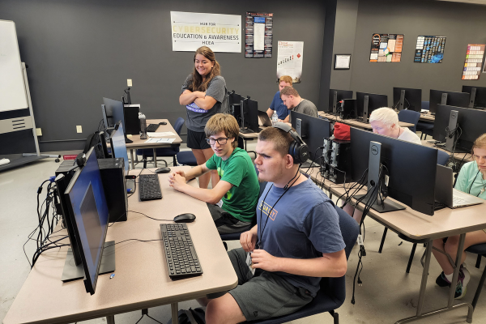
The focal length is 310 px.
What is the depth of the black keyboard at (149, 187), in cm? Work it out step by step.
Edge pixels: (150, 174), (150, 200)
True span ≈ 16.9 cm
Apparent span = 200 - 174 = 26 px
Depth = focal length × true span / apparent span = 310 × 16.9 / 26 = 201.5 cm
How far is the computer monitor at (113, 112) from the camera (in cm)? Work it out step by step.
Edge pixels: (109, 98), (109, 127)
True span ≈ 30.7 cm
Apparent span = 127 - 98 = 29 px
Depth = focal length × true span / apparent span = 310 × 30.7 / 29 = 328.2 cm
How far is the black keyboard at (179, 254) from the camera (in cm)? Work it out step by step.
Edge pixels: (176, 223), (186, 276)
True span ≈ 22.9 cm
Apparent span = √((186 - 176)² + (276 - 223)²) = 54 px
Depth = focal length × true span / apparent span = 310 × 22.9 / 54 = 131.5 cm
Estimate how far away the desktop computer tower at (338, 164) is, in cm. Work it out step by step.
Edge pixels: (340, 140), (339, 183)
True span ≈ 29.8 cm
Apparent span = √((340 - 339)² + (183 - 140)²) = 43 px
Depth = focal length × true span / apparent span = 310 × 29.8 / 43 = 214.8 cm
